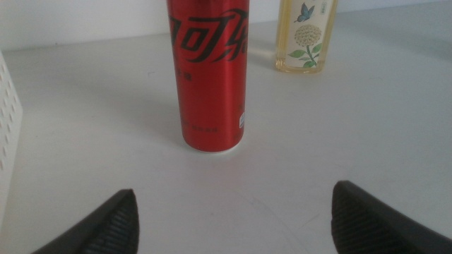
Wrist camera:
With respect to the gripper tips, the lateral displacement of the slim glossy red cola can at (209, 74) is 16mm to the left.
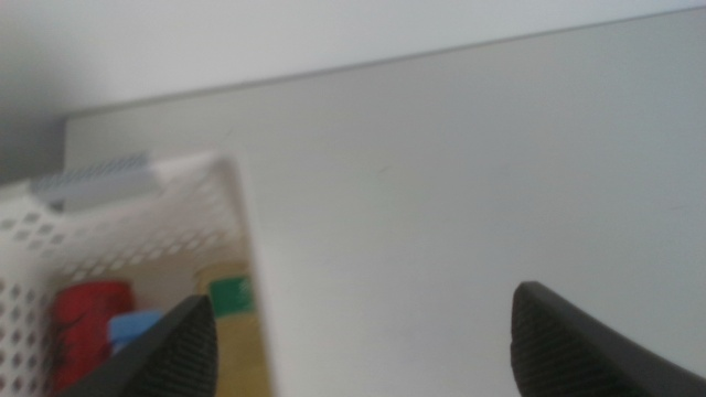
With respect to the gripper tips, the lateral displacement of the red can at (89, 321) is 200mm to the left.
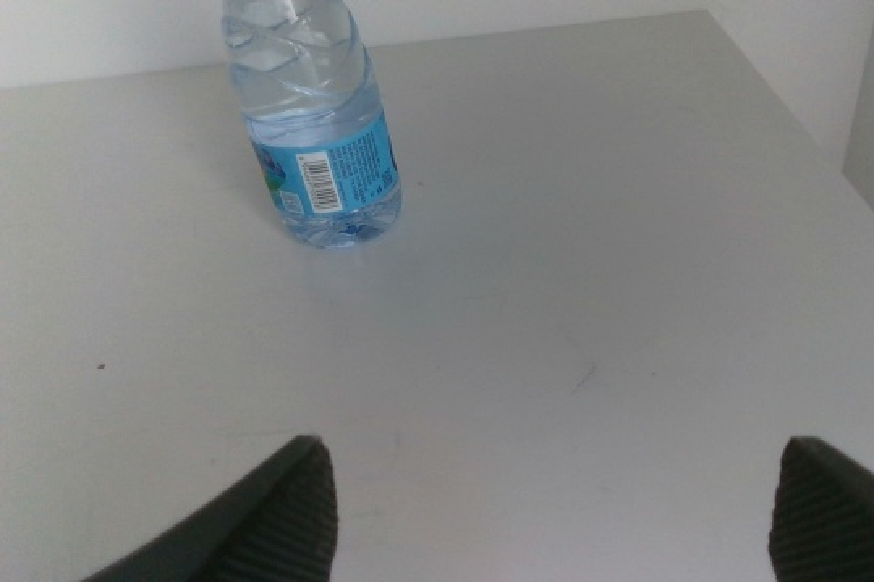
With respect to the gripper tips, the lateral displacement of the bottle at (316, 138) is 101mm to the left.
